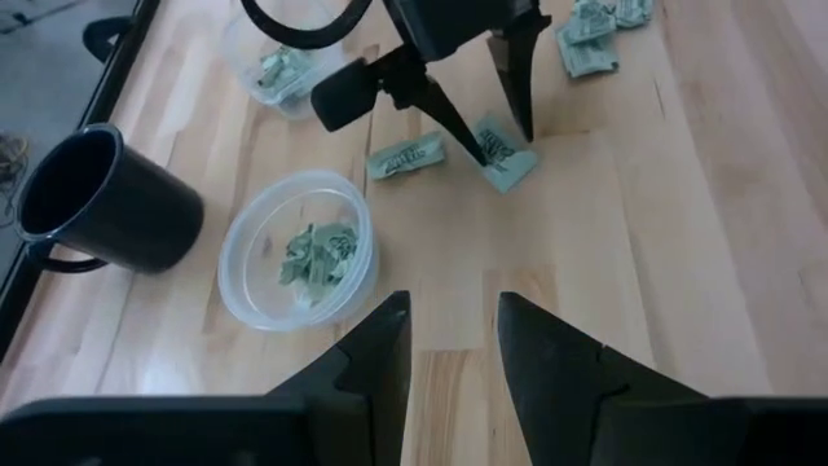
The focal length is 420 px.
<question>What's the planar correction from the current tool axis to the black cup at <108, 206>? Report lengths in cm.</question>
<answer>The in-plane displacement from the gripper axis to the black cup at <108, 206> amounts to 23.0 cm to the left and 2.5 cm down.</answer>
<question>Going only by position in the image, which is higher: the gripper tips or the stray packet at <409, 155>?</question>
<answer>The stray packet at <409, 155> is higher in the image.</answer>
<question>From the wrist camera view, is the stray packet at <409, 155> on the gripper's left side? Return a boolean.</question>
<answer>True</answer>
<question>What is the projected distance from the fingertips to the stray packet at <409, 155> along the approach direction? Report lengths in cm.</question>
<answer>That'd be 22.1 cm.</answer>
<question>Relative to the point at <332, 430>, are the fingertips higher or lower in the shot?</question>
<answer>In the shot, the fingertips appear higher than the point at <332, 430>.</answer>
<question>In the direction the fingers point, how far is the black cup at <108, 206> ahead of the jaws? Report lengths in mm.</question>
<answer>That'd be 186 mm.</answer>
